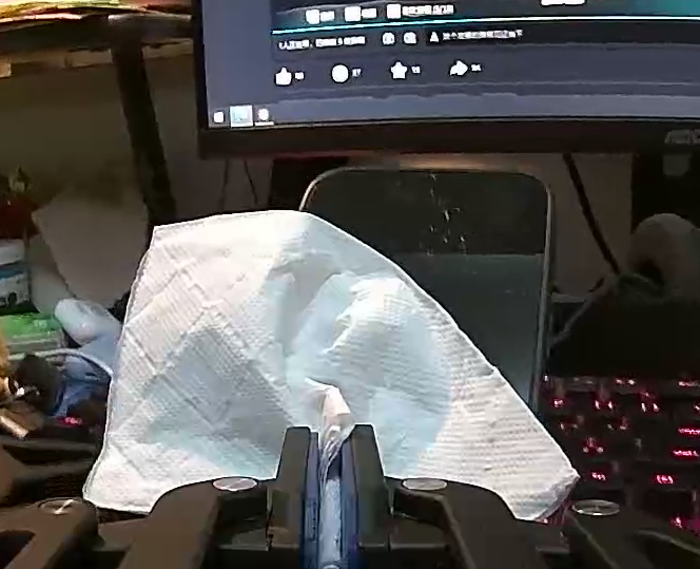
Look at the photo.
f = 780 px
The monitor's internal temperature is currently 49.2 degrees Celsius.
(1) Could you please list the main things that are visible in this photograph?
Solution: The photograph shows a gripper, a white tissue, a monitor, a dark rounded panel, a backlit keyboard and assorted clutter on the left.
(2) I need the actual distance from the sheet at (311,353) to the spot at pixel (372,550), not the on-screen one. [centimetres] A rough figure will do.
Solution: About 8 cm.
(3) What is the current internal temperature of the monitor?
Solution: The monitor's internal temperature is currently 49.2 degrees Celsius.
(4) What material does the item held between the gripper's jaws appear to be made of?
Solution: It appears to be made of thin, textured tissue paper.
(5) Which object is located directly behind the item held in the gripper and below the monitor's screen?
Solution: A dark panel with rounded corners
